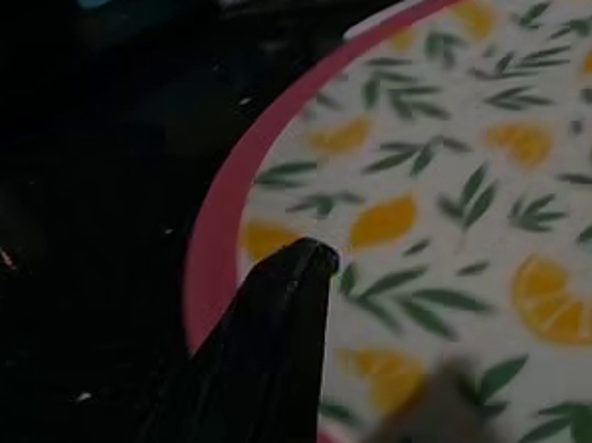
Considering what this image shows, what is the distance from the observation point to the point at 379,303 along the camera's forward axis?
16.7 centimetres

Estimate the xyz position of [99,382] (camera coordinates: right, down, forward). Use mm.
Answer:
(-45, 37, 199)

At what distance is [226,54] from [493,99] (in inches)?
6.76

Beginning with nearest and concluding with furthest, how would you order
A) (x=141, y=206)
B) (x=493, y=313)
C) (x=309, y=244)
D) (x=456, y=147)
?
(x=309, y=244) → (x=493, y=313) → (x=456, y=147) → (x=141, y=206)

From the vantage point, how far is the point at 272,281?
95 millimetres

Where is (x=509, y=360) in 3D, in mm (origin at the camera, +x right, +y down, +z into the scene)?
(38, 25, 142)

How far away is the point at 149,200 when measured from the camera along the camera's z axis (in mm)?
266

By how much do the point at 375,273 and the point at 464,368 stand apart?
0.037m

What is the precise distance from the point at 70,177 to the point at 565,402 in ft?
0.723

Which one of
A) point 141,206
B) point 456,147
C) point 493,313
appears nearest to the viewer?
point 493,313

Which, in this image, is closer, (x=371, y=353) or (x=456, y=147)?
(x=371, y=353)

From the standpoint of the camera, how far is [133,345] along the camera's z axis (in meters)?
0.207

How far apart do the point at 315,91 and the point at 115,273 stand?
0.080 meters

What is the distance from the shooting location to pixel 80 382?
0.663 ft

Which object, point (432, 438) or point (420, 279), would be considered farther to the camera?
point (420, 279)

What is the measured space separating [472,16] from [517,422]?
0.557 feet

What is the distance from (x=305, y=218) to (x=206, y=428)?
0.128 m

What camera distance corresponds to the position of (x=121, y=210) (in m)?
0.267

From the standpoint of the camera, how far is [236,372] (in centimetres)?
8.1

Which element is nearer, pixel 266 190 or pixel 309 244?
pixel 309 244

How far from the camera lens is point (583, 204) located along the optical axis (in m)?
0.172

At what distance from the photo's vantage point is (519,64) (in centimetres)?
23.4

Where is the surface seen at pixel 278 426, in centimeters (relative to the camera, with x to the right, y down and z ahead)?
(-0.1, 1.9, 7.7)
